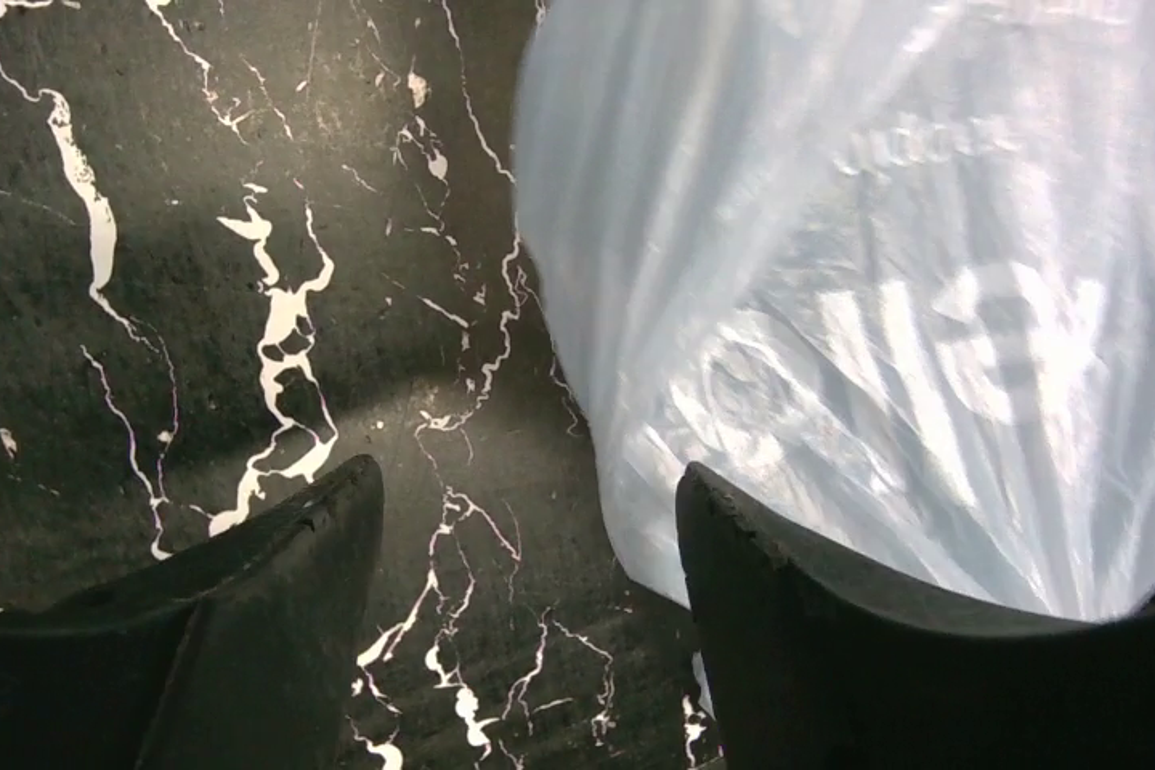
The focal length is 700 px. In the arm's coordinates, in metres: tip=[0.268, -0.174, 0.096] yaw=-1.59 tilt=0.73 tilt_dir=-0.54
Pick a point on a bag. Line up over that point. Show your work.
Bag: at (895, 273)
Going straight down, the gripper lands at: (423, 385)
Gap right in the image ≈ 0.120 m
Gap up in the image ≈ 0.038 m
Image right, in the arm's axes = (cos(yaw), sin(yaw)) = (cos(-1.59), sin(-1.59)) = (-0.019, -1.000)
Image up, in the arm's axes = (-sin(yaw), cos(yaw)) = (1.000, -0.019)
Move = gap right * image right + gap up * image up = 0.120 * (-0.019, -1.000) + 0.038 * (1.000, -0.019) = (0.036, -0.121) m
Target = tip + move = (0.268, -0.174) + (0.036, -0.121) = (0.304, -0.295) m
Length of the move = sqrt(0.036^2 + (-0.121)^2) = 0.126 m
Already lined up (within 0.02 m)? 0.126 >= 0.02, so no
